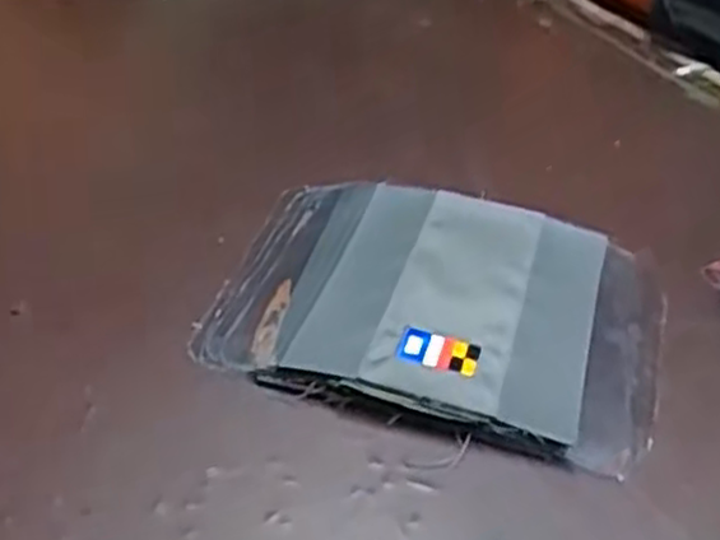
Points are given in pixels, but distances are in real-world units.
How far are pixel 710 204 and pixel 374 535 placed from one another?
487 mm

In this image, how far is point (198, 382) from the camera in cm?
55.7

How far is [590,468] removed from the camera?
0.512 m

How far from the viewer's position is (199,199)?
134.3 centimetres

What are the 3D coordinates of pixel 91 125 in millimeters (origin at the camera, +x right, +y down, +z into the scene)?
(-360, -193, 1209)

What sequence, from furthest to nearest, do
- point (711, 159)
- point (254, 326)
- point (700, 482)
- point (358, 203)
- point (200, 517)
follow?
point (711, 159) > point (358, 203) > point (254, 326) > point (700, 482) > point (200, 517)

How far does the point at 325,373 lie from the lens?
543mm

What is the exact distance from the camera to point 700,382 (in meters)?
0.588

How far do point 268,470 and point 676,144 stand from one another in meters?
0.549

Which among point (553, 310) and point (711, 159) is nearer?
point (553, 310)

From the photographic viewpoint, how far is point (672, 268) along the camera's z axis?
0.686 metres

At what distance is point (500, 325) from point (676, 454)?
129mm

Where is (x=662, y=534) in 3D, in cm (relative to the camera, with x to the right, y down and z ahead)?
(15.6, 13.7, 48.1)

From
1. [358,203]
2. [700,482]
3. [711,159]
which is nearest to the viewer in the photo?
[700,482]

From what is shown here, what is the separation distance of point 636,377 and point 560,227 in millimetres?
141

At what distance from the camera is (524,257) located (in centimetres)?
65.0

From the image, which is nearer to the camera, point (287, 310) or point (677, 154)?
point (287, 310)

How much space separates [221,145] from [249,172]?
5.5 centimetres

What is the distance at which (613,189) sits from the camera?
0.784m

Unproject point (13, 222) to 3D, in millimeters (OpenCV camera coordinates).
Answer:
(-474, -65, 1232)

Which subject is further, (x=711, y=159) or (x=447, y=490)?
(x=711, y=159)

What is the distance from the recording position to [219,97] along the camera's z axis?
120.9 centimetres

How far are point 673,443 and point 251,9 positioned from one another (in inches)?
31.79
